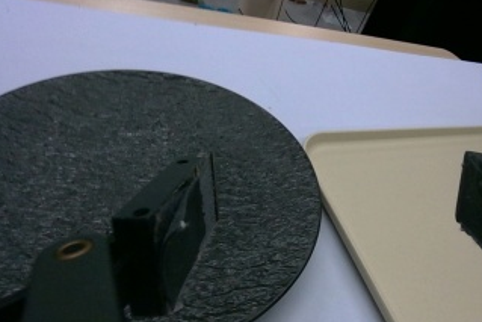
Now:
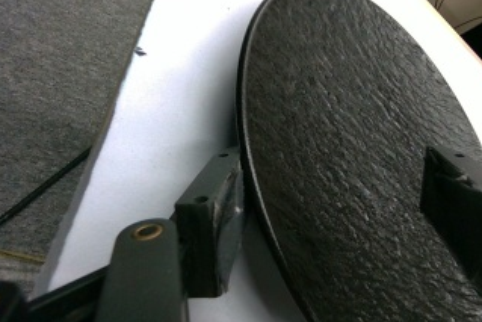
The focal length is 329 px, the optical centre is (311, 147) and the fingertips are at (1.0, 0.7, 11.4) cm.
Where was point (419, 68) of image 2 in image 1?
[187, 91]
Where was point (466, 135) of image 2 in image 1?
[258, 118]
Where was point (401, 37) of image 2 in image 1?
[156, 78]
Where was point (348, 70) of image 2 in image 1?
[88, 132]
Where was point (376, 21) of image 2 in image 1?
[121, 78]
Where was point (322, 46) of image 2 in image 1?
[45, 129]
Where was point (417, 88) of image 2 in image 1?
[189, 106]
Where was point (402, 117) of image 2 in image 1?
[174, 136]
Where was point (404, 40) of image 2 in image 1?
[159, 79]
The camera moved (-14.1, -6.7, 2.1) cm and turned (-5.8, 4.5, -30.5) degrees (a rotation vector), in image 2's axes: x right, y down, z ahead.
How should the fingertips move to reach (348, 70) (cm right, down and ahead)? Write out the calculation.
In image 1: (88, 132)
Lens distortion: small
With the camera's turn undone = (88, 132) rotated by (5.8, -4.5, 30.5) degrees = (94, -30)
Shift in x = 94 − 348 = -254 px
Pixels from centre = 94 − 311 = -217 px
Depth = (focal length × move right − pixels from centre × move ahead) ÷ shift = (329 × (-14.1) − (-217) × 2.1) ÷ (-254) = (-4638.9 − (-455.7)) ÷ (-254) = -4183.2 ÷ (-254) = 16.5 cm
Right of the camera = (x − centre x) × depth ÷ focal length = (348 − 311) × 16.5 ÷ 329 = 1.9 cm
Down from the camera = (y − centre y) × depth ÷ focal length = (70 − 147) × 16.5 ÷ 329 = -3.9 cm
Offset = (right, down, depth) − fingertips = (1.9, -3.9, 16.5) − (1.0, 0.7, 11.4) = (0.9, -4.6, 5.1) cm
Would the fingertips close on that exact spot? no
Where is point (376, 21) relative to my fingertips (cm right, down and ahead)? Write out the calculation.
In image 1: (121, 78)
Lens distortion: small
With the camera's turn undone = (121, 78) rotated by (5.8, -4.5, 30.5) degrees = (154, -63)
Shift in x = 154 − 376 = -222 px
Pixels from centre = 154 − 311 = -157 px
Depth = (focal length × move right − pixels from centre × move ahead) ÷ shift = (329 × (-14.1) − (-157) × 2.1) ÷ (-222) = (-4638.9 − (-329.7)) ÷ (-222) = -4309.2 ÷ (-222) = 19.4 cm
Right of the camera = (x − centre x) × depth ÷ focal length = (376 − 311) × 19.4 ÷ 329 = 3.8 cm
Down from the camera = (y − centre y) × depth ÷ focal length = (21 − 147) × 19.4 ÷ 329 = -7.4 cm
Offset = (right, down, depth) − fingertips = (3.8, -7.4, 19.4) − (1.0, 0.7, 11.4) = (2.8, -8.1, 8.0) cm
Would the fingertips close on that exact spot? no
